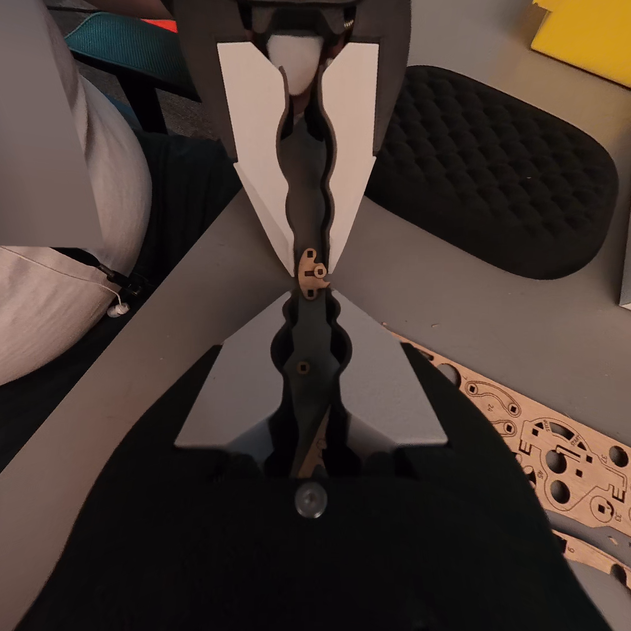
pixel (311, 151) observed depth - 191 millimetres
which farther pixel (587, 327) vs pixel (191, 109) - pixel (191, 109)
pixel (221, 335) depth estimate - 149 millimetres
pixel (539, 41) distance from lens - 229 millimetres
